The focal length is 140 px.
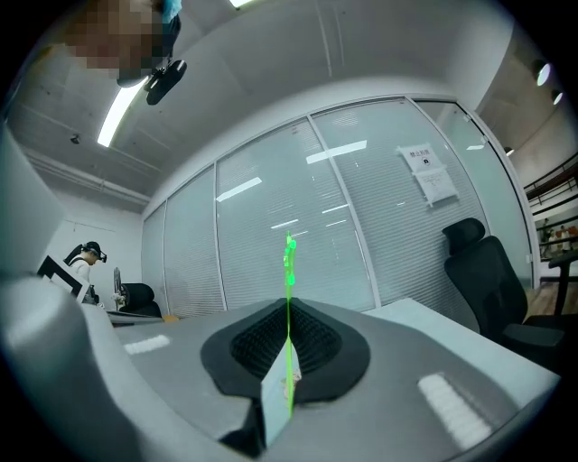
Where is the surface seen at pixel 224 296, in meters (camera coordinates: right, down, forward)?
(-0.552, 0.562, 1.037)

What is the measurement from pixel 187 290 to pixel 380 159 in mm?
2182

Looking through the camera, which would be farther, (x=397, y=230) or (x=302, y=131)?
(x=302, y=131)

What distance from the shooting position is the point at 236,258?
1.06 m

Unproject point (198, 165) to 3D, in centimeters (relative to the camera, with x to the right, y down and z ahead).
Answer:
(-121.9, -87.0, 153.7)

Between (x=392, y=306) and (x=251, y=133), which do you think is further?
(x=251, y=133)

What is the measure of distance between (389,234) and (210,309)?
1.58 metres

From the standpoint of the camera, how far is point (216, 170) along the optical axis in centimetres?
136.4

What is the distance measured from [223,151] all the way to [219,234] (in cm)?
101.6

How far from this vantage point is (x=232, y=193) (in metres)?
1.21

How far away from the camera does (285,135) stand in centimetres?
115.3

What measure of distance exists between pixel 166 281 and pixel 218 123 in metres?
2.38

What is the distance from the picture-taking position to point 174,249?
1409mm

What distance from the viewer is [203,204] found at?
1339 mm

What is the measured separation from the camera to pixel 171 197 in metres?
1.68

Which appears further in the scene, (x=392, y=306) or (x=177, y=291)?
(x=177, y=291)

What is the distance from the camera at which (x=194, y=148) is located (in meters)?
1.69
